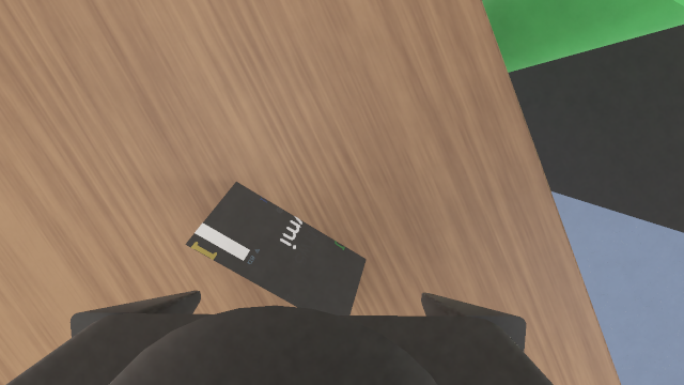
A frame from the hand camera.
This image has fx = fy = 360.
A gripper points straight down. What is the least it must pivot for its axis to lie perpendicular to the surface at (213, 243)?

Approx. 56°.

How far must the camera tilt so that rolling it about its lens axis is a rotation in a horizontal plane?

Approx. 11°.

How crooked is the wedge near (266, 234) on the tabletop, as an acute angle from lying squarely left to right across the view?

Approx. 33°.

